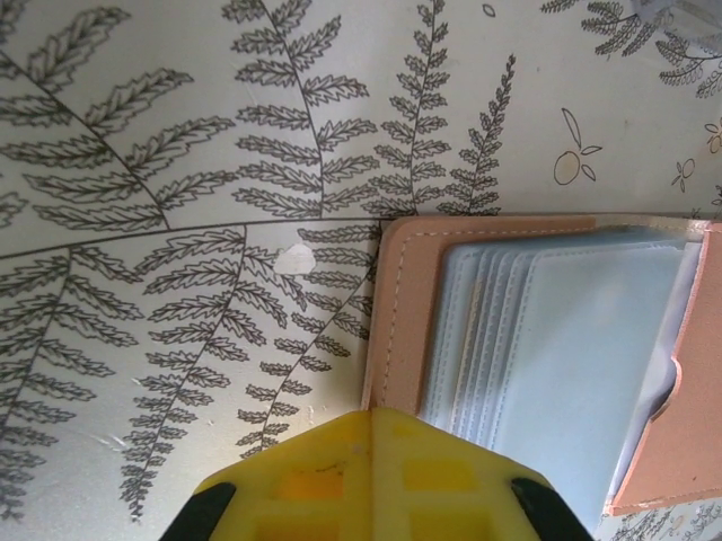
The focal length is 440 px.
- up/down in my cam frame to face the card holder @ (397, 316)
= up
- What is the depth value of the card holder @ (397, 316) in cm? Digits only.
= 8.6
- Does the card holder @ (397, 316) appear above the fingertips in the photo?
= yes
